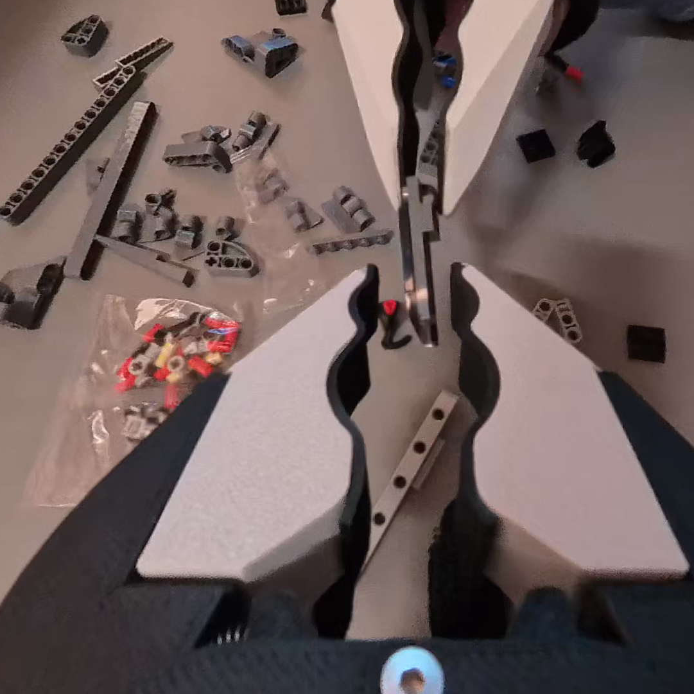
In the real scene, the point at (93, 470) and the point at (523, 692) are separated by 21.3 cm, point to point.
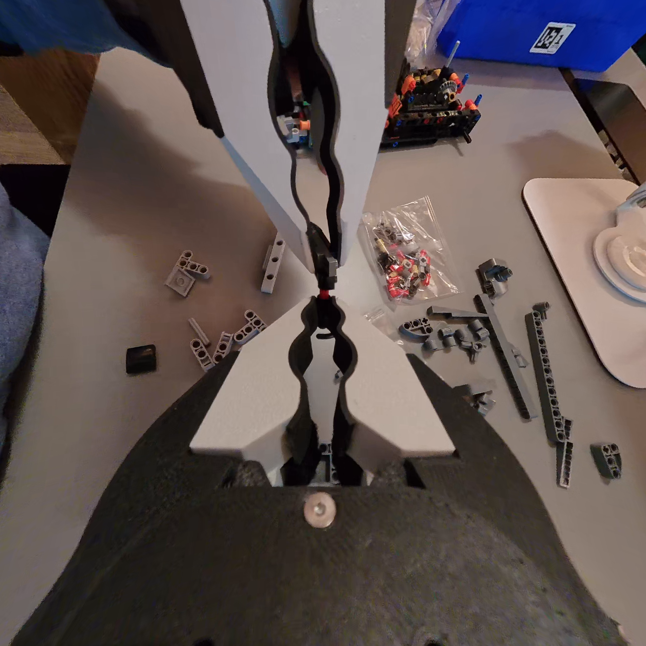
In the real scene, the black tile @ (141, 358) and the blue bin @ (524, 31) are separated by 56.4 cm, point to point.
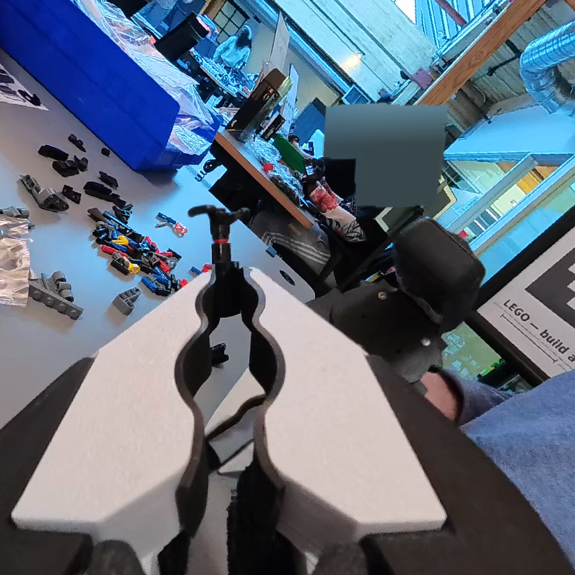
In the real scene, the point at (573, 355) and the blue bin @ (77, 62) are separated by 75.3 cm, point to point.
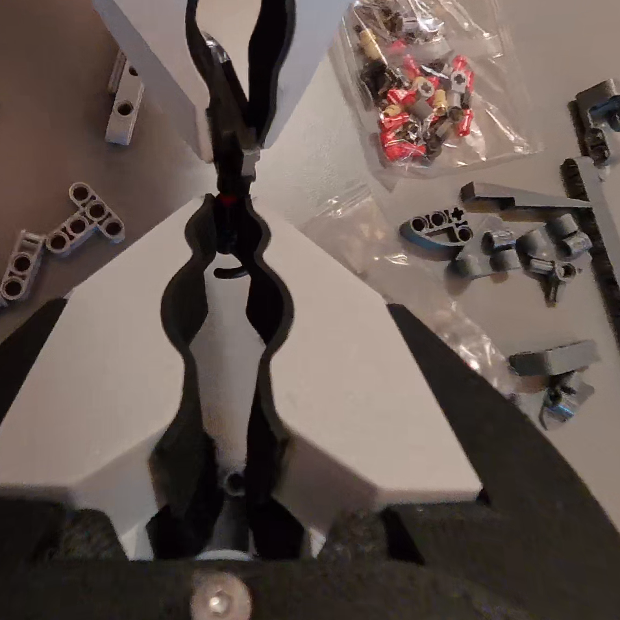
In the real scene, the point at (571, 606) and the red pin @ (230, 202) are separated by 9.7 cm, point to point.
